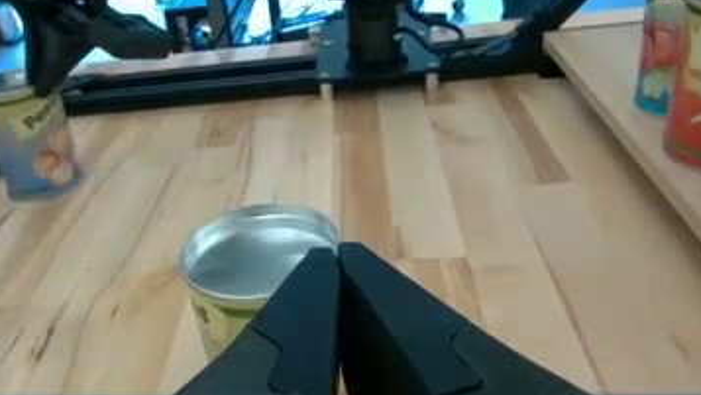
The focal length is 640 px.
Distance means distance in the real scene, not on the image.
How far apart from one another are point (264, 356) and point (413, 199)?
41.0cm

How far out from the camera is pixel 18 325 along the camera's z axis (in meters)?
0.378

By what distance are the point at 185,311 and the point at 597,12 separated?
1.689 ft

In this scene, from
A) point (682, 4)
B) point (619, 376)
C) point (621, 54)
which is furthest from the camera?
point (621, 54)

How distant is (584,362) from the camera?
33.2cm

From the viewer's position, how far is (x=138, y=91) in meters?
0.676

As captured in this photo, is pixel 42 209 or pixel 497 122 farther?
pixel 497 122

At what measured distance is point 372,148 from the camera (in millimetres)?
547

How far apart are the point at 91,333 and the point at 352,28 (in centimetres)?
41.0

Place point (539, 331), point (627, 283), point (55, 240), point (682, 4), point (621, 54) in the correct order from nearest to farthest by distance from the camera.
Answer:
point (539, 331)
point (627, 283)
point (682, 4)
point (55, 240)
point (621, 54)

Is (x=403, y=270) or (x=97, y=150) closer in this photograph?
(x=403, y=270)

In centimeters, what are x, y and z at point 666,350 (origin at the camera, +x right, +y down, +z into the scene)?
(15.3, 7.5, 33.6)

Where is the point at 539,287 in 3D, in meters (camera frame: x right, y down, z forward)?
(0.106, 0.051, 0.382)

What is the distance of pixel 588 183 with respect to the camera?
0.476 m

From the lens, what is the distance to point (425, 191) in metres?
0.481

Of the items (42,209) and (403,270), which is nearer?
(403,270)

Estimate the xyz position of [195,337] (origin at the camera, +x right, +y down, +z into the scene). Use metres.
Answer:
(-0.090, 0.080, 0.363)

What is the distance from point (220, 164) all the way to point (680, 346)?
1.174ft

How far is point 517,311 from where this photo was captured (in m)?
0.367

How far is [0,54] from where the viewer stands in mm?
3531

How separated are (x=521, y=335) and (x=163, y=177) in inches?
12.56

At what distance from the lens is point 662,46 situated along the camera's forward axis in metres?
0.431

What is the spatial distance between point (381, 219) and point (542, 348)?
149 millimetres
